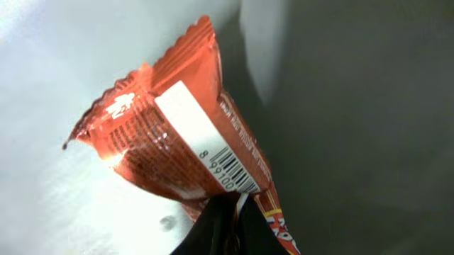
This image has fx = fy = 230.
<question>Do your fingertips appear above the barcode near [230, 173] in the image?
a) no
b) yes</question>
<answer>a</answer>
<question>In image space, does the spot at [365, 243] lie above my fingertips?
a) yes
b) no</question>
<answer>b</answer>
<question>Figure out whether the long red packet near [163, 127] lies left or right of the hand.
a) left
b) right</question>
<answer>a</answer>
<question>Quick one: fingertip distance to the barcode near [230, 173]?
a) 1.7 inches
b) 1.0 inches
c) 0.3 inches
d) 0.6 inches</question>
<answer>b</answer>
